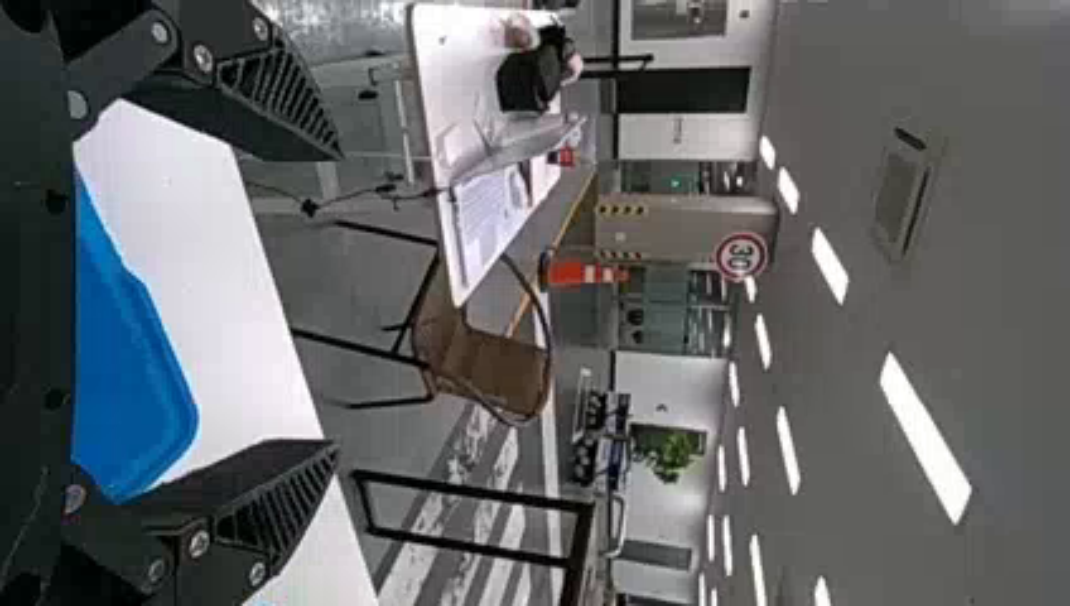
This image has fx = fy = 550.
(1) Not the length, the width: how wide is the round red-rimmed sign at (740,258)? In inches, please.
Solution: The round red-rimmed sign at (740,258): about 16.8 inches.
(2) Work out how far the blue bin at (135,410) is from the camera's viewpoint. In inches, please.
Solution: Roughly 13.8 inches from the viewpoint.
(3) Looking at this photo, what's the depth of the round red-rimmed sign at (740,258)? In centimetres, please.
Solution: Roughly 490.2 centimetres.
